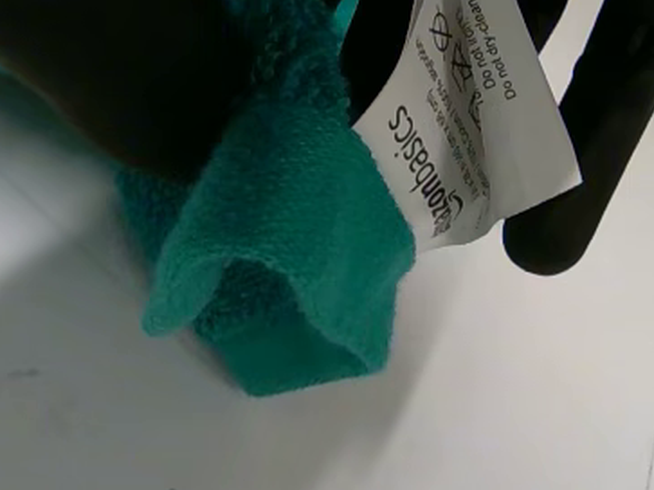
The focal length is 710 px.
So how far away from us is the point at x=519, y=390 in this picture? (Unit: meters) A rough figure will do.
The camera is 0.23m from the point at x=519, y=390.
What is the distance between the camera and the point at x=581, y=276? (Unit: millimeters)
Approximately 291mm.
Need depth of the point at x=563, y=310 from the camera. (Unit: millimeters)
Close to 269mm.
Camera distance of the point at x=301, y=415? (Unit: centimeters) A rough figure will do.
It's 18cm away.
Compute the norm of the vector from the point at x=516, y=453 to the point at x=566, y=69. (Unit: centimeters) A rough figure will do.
~28cm
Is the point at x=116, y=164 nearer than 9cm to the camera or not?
No.
